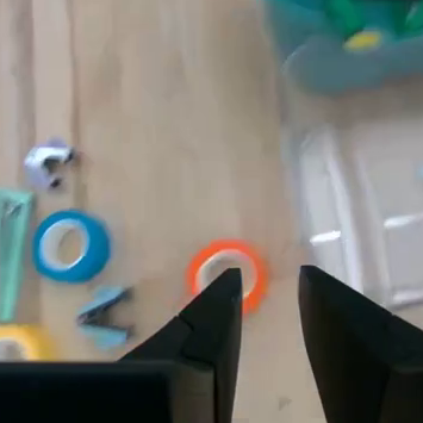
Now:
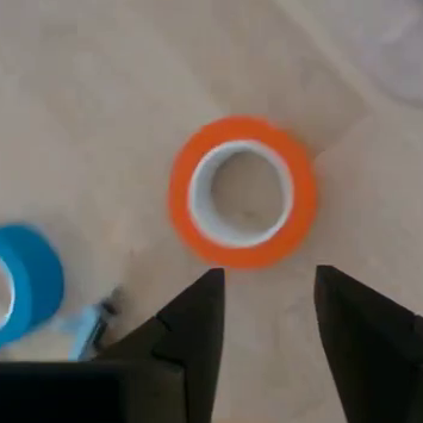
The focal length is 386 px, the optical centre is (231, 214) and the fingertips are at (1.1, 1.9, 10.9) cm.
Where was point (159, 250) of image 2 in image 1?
[168, 280]
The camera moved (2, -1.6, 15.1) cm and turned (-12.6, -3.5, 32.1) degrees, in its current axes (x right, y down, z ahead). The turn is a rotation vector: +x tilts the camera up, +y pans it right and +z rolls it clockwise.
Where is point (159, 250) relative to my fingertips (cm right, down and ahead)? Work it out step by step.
In image 1: (168, 280)
Lens distortion: small
Corrected for the turn = (168, 280) rotated by (12.6, 3.5, -32.1) degrees = (212, 215)
Shift in x = 212 - 159 = 53 px
Pixels from centre = 212 - 231 = -19 px
Depth = (focal length * move right - pixels from centre * move ahead) / shift = (386 * 2 - (-19) * 15.1) / 53 = (772 - (-286.9)) / 53 = 1058.9 / 53 = 20.0 cm
Right of the camera = (x - centre x) * depth / focal length = (159 - 231) * 20.0 / 386 = -3.7 cm
Down from the camera = (y - centre y) * depth / focal length = (250 - 214) * 20.0 / 386 = 1.9 cm
From the fingertips = (right, down, depth) - fingertips = (-3.7, 1.9, 20.0) - (1.1, 1.9, 10.9) = (-4.8, 0.0, 9.1) cm
Between the fingers? no
